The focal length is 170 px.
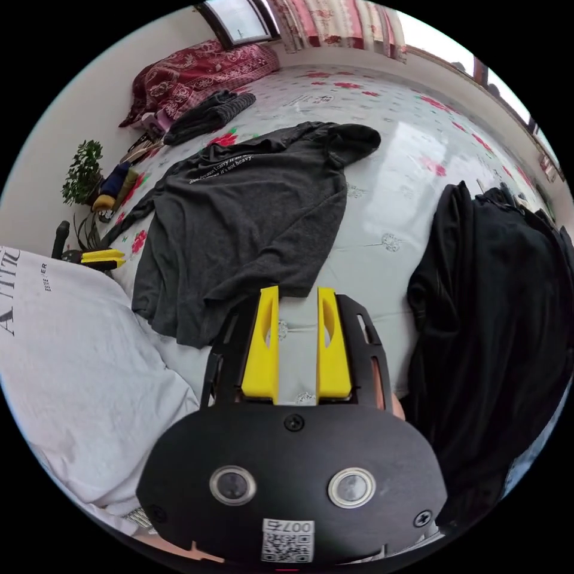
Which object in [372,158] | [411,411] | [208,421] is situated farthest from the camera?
[372,158]

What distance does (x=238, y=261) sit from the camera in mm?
327

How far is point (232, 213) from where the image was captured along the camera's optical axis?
357 millimetres

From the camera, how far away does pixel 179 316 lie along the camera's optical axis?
0.33m

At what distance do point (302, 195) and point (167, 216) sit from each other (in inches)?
16.48

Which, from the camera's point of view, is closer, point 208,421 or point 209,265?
point 208,421

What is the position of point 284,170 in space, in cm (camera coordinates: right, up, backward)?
(-0.8, 30.9, -35.7)

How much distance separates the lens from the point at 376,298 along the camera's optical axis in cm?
27.4

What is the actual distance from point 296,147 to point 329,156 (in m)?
0.12

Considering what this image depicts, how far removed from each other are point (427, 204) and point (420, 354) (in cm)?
34.1

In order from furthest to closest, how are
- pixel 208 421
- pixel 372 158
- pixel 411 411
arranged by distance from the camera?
pixel 372 158 → pixel 411 411 → pixel 208 421

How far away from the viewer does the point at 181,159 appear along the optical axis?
0.51 meters

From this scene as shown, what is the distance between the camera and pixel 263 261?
0.31 meters

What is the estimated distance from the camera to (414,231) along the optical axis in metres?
0.28

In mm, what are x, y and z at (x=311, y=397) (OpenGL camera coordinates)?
(42, -182, -261)

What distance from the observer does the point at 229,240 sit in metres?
0.34

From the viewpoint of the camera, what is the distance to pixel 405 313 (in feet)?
0.85

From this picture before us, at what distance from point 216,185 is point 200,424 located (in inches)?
21.05

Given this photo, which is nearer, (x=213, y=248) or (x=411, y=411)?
(x=411, y=411)

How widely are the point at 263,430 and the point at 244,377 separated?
0.03 metres

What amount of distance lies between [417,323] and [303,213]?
29.9 cm

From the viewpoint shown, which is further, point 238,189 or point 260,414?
point 238,189

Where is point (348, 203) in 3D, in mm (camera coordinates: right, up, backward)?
(131, 191, -314)
